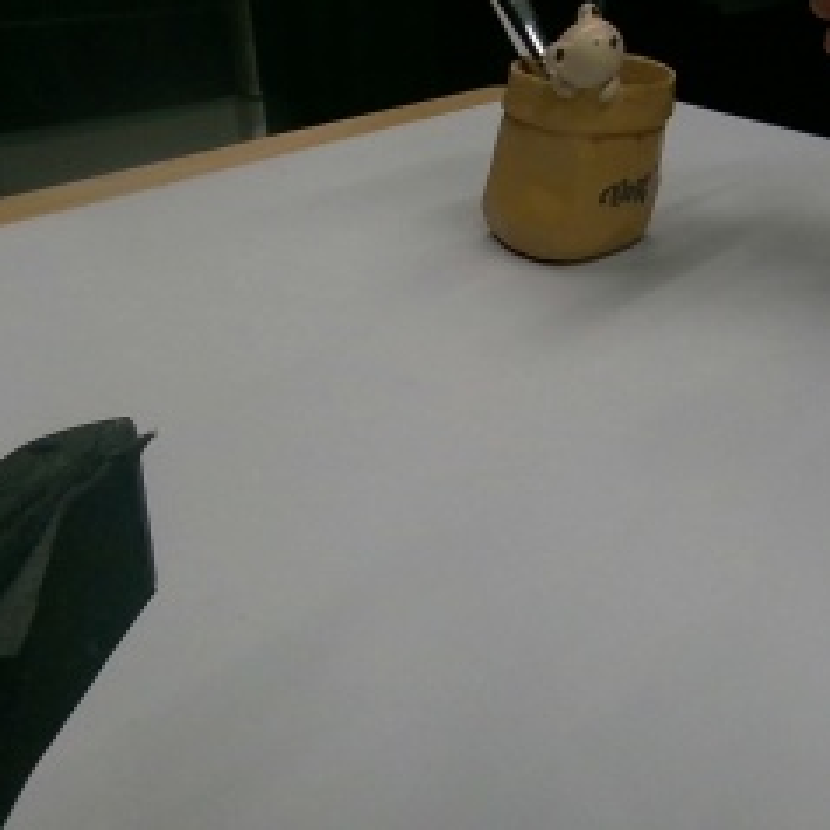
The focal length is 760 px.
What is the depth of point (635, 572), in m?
0.207
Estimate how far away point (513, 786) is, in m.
0.158
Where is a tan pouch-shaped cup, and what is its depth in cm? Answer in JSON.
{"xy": [576, 159], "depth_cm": 32.5}
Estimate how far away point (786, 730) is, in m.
0.170
